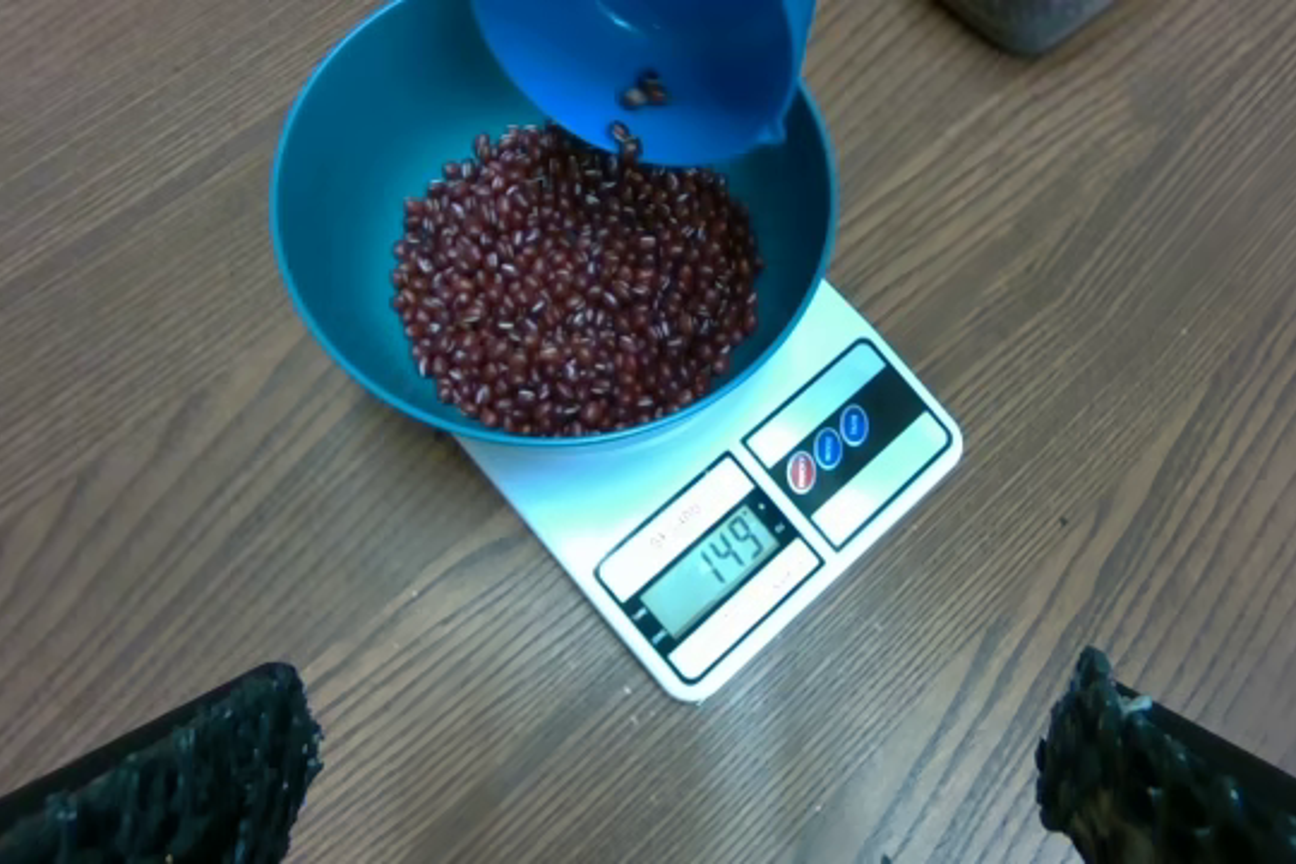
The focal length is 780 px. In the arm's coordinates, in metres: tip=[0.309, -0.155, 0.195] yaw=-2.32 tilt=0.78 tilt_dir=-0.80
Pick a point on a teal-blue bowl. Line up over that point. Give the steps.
Teal-blue bowl: at (406, 92)
Where the gripper would land: (663, 698)
Gap right in the picture: about -0.094 m
Gap up in the picture: about 0.197 m
Picture right, in the arm's axes = (cos(yaw), sin(yaw)) = (cos(-2.32), sin(-2.32)) = (-0.681, -0.732)
Picture up, in the arm's axes = (-sin(yaw), cos(yaw)) = (0.732, -0.681)
Move = gap right * picture right + gap up * picture up = -0.094 * (-0.681, -0.732) + 0.197 * (0.732, -0.681) = (0.208, -0.065) m
Goal = tip + move = (0.309, -0.155) + (0.208, -0.065) = (0.517, -0.220) m
Length of the move = sqrt(0.208^2 + (-0.065)^2) = 0.218 m
Lined up to begin with (within 0.02 m)? 0.218 >= 0.02, so no
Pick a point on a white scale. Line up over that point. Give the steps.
White scale: at (704, 519)
Where the gripper would land: (663, 698)
Gap right in the picture: about 0.014 m
Gap up in the picture: about 0.063 m
Picture right, in the arm's axes = (cos(yaw), sin(yaw)) = (cos(-2.32), sin(-2.32)) = (-0.681, -0.732)
Picture up, in the arm's axes = (-sin(yaw), cos(yaw)) = (0.732, -0.681)
Move = gap right * picture right + gap up * picture up = 0.014 * (-0.681, -0.732) + 0.063 * (0.732, -0.681) = (0.037, -0.053) m
Goal = tip + move = (0.309, -0.155) + (0.037, -0.053) = (0.346, -0.208) m
Length of the move = sqrt(0.037^2 + (-0.053)^2) = 0.065 m
Lined up to begin with (within 0.02 m)? 0.065 >= 0.02, so no
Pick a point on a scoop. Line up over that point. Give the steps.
Scoop: at (577, 49)
Where the gripper would land: (663, 698)
Gap right in the picture: about -0.032 m
Gap up in the picture: about 0.186 m
Picture right, in the arm's axes = (cos(yaw), sin(yaw)) = (cos(-2.32), sin(-2.32)) = (-0.681, -0.732)
Picture up, in the arm's axes = (-sin(yaw), cos(yaw)) = (0.732, -0.681)
Move = gap right * picture right + gap up * picture up = -0.032 * (-0.681, -0.732) + 0.186 * (0.732, -0.681) = (0.158, -0.103) m
Goal = tip + move = (0.309, -0.155) + (0.158, -0.103) = (0.467, -0.258) m
Length of the move = sqrt(0.158^2 + (-0.103)^2) = 0.189 m
Lined up to begin with (within 0.02 m)? 0.189 >= 0.02, so no
